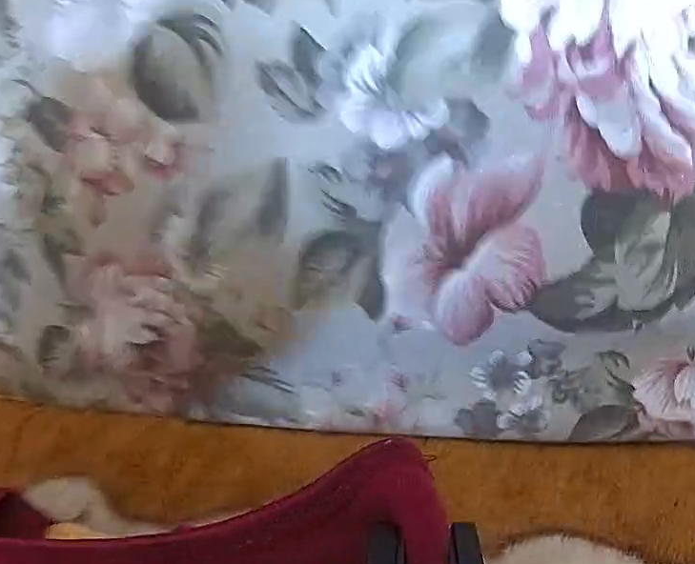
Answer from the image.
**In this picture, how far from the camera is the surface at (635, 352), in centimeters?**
I'd say 20 centimeters.

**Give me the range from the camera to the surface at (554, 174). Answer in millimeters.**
The surface at (554, 174) sits about 190 millimeters away.

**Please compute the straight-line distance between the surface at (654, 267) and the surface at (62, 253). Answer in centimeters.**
roughly 25 centimeters

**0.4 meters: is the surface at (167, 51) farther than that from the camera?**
No

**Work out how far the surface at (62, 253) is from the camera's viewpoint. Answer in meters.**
0.26 meters.

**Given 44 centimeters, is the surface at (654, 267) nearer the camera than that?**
Yes

